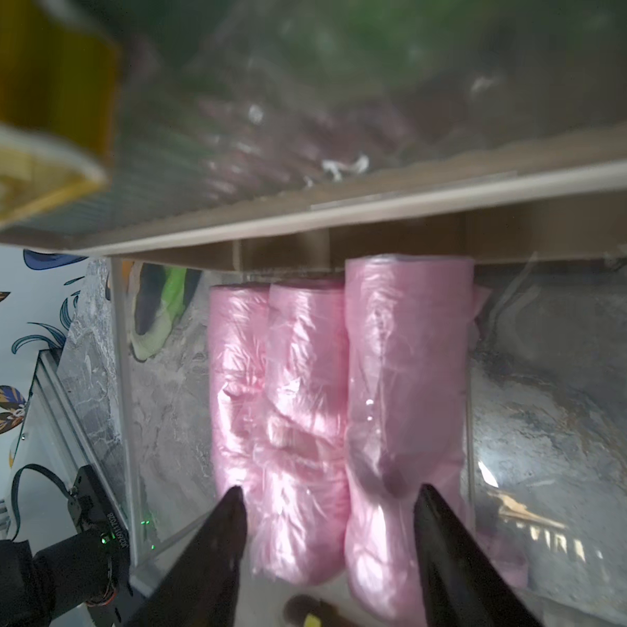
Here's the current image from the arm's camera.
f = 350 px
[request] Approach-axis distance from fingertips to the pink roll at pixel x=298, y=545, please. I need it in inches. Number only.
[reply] 0.2
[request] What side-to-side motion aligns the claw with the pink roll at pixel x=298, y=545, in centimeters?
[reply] left 1.2
